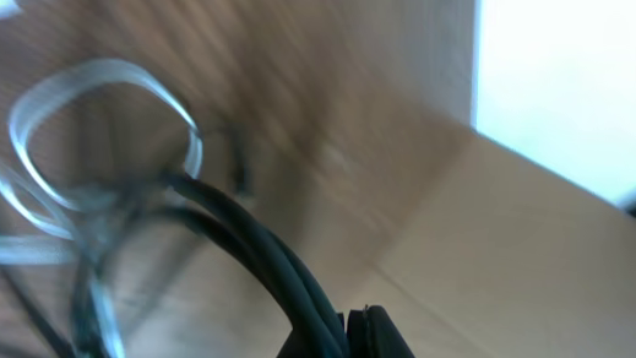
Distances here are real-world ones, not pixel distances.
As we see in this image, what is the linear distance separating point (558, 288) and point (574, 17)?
1.904 feet

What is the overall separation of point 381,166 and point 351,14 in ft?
0.99

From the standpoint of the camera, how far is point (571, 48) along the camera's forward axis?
1.772ft

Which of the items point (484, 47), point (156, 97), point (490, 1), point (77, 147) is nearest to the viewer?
point (77, 147)

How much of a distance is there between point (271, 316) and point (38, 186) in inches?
17.49

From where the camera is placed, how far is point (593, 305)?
0.78 m

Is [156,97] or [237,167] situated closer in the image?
[156,97]

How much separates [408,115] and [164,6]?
42.8 centimetres

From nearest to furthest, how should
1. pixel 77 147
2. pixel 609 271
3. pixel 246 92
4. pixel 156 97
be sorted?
pixel 77 147 → pixel 156 97 → pixel 246 92 → pixel 609 271

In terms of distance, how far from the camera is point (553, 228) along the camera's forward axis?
0.85m

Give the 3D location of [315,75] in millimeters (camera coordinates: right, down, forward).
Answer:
(-1, -94, 364)

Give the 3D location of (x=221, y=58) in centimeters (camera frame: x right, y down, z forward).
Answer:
(-6.5, -8.1, 27.4)

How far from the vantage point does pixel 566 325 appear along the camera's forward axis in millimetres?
791

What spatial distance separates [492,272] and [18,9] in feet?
2.98

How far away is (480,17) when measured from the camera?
59.7 cm

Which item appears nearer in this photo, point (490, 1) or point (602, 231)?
point (490, 1)

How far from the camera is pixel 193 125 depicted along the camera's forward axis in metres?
0.29

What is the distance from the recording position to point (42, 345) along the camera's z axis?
0.29 m

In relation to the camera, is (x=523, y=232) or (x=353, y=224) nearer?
(x=353, y=224)

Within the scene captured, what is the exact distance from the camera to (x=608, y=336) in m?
0.76

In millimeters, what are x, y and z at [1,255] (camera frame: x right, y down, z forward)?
(-177, 43, 233)

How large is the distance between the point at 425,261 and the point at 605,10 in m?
0.62

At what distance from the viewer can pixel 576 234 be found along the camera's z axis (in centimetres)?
83.1
